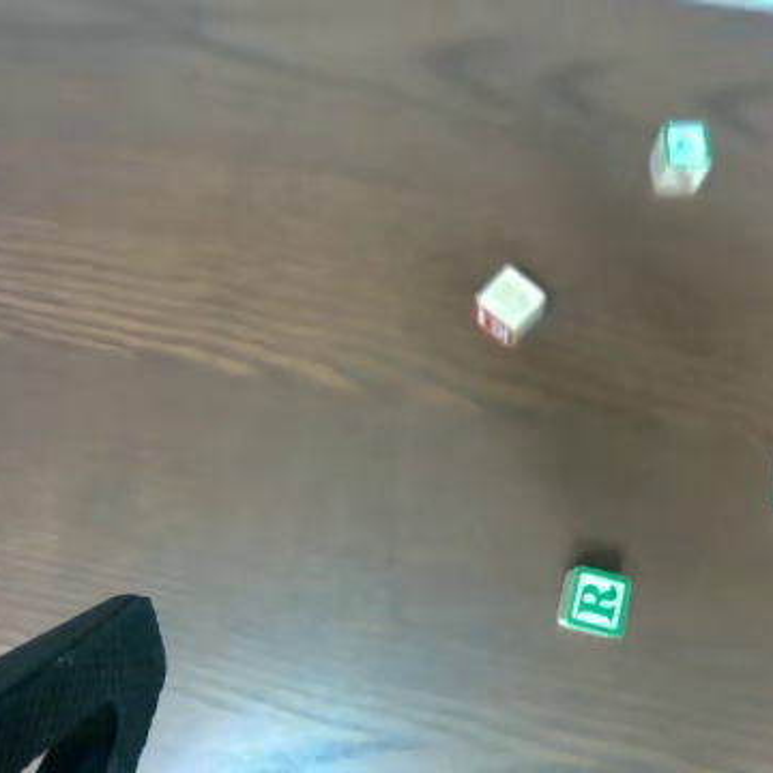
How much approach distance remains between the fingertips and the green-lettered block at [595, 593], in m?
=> 0.201m.
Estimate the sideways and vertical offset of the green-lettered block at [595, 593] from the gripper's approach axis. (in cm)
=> Right 6.1cm; down 17.8cm.
